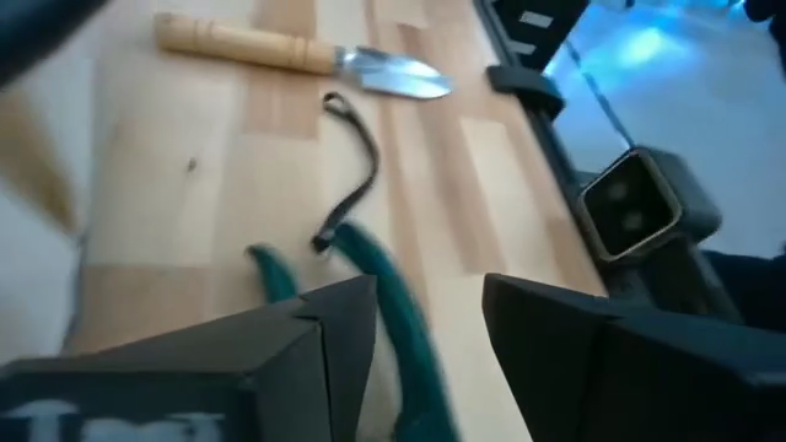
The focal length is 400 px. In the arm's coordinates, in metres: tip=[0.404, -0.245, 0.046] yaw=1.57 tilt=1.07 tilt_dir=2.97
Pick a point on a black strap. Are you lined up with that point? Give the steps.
Black strap: at (373, 158)
Where the gripper would land if it went straight down: (378, 366)
Error right in the picture ≈ -0.008 m
Error up in the picture ≈ 0.106 m
Picture right, in the arm's axes = (cos(yaw), sin(yaw)) = (cos(1.57), sin(1.57)) = (0.001, 1.000)
Picture up, in the arm's axes = (-sin(yaw), cos(yaw)) = (-1.000, 0.001)
Move = error right * picture right + error up * picture up = -0.008 * (0.001, 1.000) + 0.106 * (-1.000, 0.001) = (-0.106, -0.008) m
Target = tip + move = (0.404, -0.245) + (-0.106, -0.008) = (0.298, -0.253) m
Distance to move = sqrt((-0.106)^2 + (-0.008)^2) = 0.106 m
Lined up (within 0.02 m)? 0.106 >= 0.02, so no
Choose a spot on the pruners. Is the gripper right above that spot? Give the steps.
Pruners: at (369, 251)
Where the gripper would land if it went straight down: (378, 366)
Error right in the picture ≈ -0.009 m
Error up in the picture ≈ 0.043 m
Picture right, in the arm's axes = (cos(yaw), sin(yaw)) = (cos(1.57), sin(1.57)) = (0.001, 1.000)
Picture up, in the arm's axes = (-sin(yaw), cos(yaw)) = (-1.000, 0.001)
Move = error right * picture right + error up * picture up = -0.009 * (0.001, 1.000) + 0.043 * (-1.000, 0.001) = (-0.043, -0.009) m
Target = tip + move = (0.404, -0.245) + (-0.043, -0.009) = (0.361, -0.254) m
Distance to move = sqrt((-0.043)^2 + (-0.009)^2) = 0.044 m
Lined up (within 0.02 m)? 0.044 >= 0.02, so no
